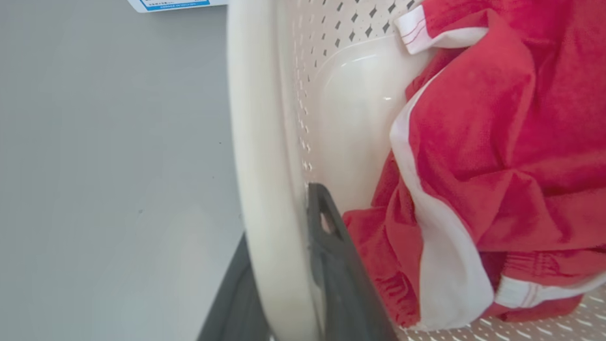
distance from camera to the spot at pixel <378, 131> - 213 millimeters
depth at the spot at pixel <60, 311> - 239 millimeters
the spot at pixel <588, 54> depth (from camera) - 156 millimeters
